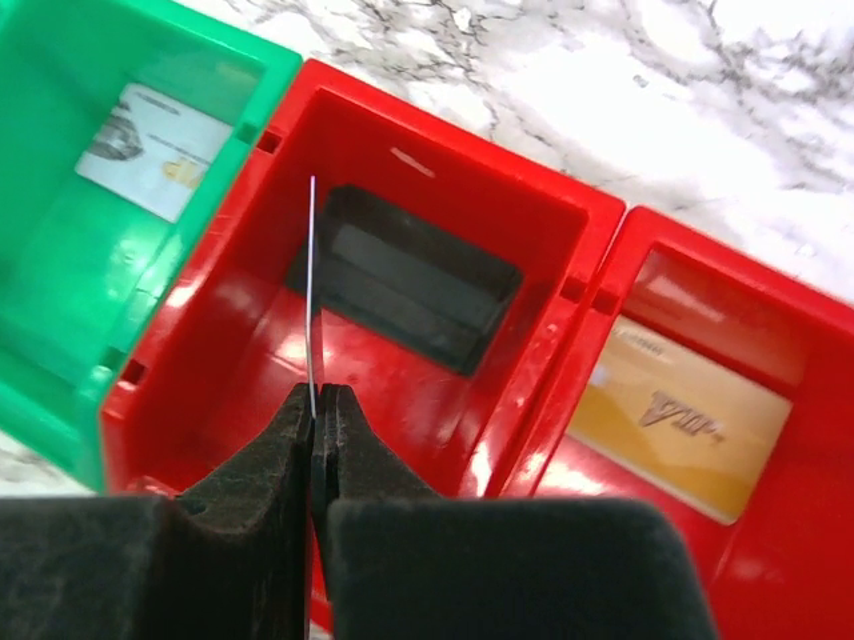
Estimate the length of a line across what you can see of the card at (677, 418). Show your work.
Actual size ≈ 5.6 cm
Edge pixels: (647, 480), (708, 359)
Apparent size = √((708 − 647)² + (480 − 359)²) = 136 px
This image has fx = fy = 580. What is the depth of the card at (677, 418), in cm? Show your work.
Distance = focal length × actual size / apparent size = 580 × 5.6 / 136 = 23.9 cm
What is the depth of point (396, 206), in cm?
25.8
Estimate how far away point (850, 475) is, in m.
0.194
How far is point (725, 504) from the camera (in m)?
0.225
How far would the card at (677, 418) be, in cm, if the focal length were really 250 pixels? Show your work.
Distance = focal length × actual size / apparent size = 250 × 5.6 / 136 = 10.3 cm
